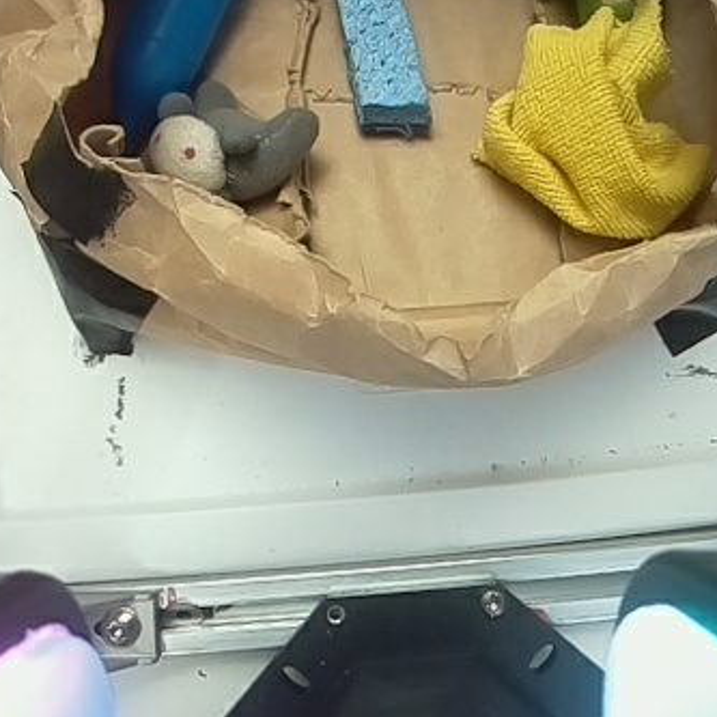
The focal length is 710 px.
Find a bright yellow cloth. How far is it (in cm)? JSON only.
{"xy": [569, 136], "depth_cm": 24.6}
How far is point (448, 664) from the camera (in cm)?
25.4
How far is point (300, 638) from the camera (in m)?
0.271
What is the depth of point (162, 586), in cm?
28.4
